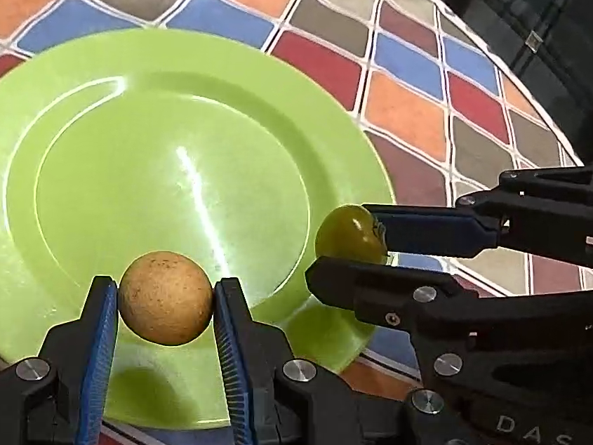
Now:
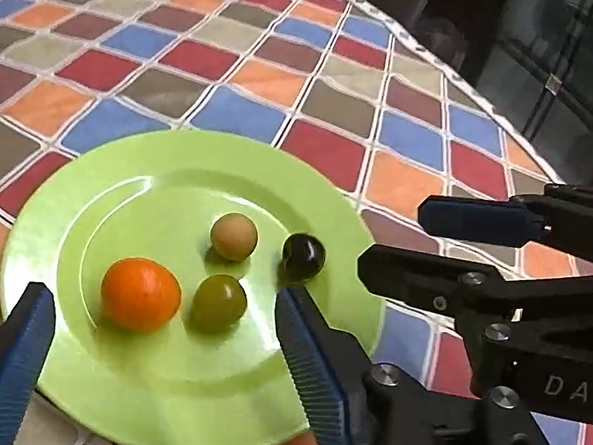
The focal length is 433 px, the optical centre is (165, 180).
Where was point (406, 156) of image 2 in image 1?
[404, 80]
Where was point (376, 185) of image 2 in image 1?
[375, 106]
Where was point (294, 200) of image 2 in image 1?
[291, 113]
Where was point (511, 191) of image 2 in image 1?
[510, 131]
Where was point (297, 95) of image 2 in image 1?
[284, 7]
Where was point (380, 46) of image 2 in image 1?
out of view
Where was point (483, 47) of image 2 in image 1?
out of view
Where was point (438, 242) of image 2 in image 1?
[444, 174]
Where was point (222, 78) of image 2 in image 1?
out of view
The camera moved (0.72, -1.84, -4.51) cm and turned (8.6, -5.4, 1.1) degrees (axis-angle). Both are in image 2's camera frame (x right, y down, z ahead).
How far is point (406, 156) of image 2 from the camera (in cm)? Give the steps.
In image 1: (404, 80)
Lens distortion: too large to triangulate
Estimated depth ≈ 33.8 cm
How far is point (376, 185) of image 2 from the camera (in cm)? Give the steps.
In image 1: (375, 106)
Lens distortion: too large to triangulate
Estimated depth ≈ 31.1 cm
